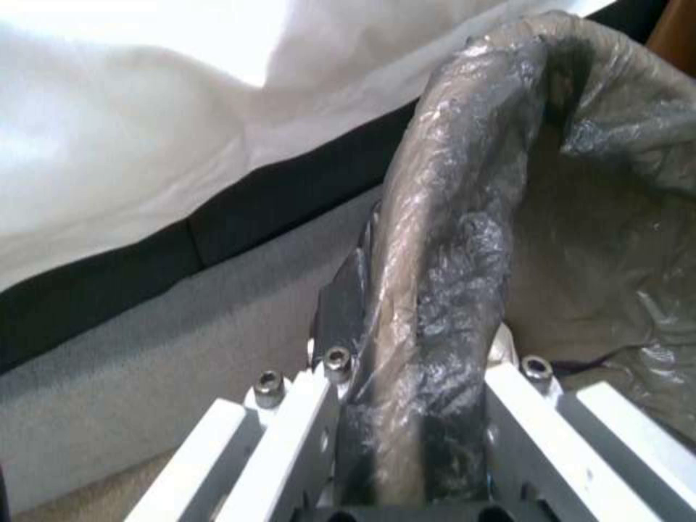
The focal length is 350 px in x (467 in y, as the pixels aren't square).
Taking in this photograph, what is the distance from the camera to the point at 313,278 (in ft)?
1.142

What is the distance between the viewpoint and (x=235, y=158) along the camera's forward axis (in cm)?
22.1

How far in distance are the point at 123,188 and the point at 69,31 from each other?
6.4 cm

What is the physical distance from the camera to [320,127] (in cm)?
24.4

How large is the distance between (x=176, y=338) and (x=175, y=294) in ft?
0.094

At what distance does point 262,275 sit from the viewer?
1.090ft

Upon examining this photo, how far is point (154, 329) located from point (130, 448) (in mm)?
137

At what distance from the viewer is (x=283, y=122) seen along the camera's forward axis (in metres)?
0.224

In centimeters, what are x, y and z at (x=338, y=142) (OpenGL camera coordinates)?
(-0.9, 8.3, -31.7)

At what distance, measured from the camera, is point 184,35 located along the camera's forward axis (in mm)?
143

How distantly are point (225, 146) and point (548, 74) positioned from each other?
0.165 metres

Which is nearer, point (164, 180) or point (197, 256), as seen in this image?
point (164, 180)

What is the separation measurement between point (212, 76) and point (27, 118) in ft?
0.228

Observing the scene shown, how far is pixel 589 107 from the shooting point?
0.482 ft

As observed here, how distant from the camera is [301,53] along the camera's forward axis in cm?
17.9

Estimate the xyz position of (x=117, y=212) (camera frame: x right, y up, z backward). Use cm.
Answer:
(-12.4, 2.2, -18.7)

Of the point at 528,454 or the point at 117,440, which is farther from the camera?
the point at 117,440

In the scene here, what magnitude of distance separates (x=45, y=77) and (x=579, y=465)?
18.5 cm

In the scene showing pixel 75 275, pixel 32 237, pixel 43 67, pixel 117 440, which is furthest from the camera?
pixel 117 440

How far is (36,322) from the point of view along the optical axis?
0.841 ft

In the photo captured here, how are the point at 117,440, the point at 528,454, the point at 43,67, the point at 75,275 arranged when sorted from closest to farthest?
1. the point at 528,454
2. the point at 43,67
3. the point at 75,275
4. the point at 117,440

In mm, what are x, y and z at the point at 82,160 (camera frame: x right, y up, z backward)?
(-116, 35, -152)

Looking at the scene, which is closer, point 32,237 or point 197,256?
point 32,237
